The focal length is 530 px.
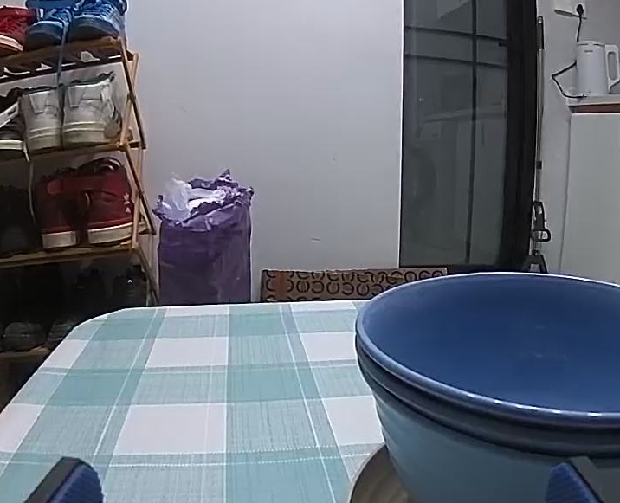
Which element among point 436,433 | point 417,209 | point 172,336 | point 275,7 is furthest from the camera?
point 417,209

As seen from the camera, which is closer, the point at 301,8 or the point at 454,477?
the point at 454,477

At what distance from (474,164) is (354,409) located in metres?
1.875

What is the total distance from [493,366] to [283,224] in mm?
1100

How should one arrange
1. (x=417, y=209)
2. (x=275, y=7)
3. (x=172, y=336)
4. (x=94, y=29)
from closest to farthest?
(x=172, y=336)
(x=94, y=29)
(x=275, y=7)
(x=417, y=209)

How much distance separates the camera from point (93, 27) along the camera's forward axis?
0.933m

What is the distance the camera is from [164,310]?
24.62 inches

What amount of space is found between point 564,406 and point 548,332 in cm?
4.3

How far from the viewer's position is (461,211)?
2122 millimetres

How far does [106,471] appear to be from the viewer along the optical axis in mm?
297

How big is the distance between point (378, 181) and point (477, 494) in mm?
1242

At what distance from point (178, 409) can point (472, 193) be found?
1.923 metres

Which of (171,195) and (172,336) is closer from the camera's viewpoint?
(172,336)

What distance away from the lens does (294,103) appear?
1297mm

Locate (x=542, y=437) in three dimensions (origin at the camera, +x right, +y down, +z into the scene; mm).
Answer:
(66, 52, 134)

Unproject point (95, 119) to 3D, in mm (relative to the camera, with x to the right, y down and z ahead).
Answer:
(-426, -270, 982)

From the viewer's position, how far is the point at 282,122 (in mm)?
1303

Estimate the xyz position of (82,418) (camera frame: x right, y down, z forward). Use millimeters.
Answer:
(-174, 123, 363)

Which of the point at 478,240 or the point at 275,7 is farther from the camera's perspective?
the point at 478,240

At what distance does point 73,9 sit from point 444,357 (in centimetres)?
112.7

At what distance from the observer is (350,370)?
0.462 meters

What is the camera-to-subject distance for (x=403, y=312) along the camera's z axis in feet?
0.836

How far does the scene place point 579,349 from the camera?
260 mm
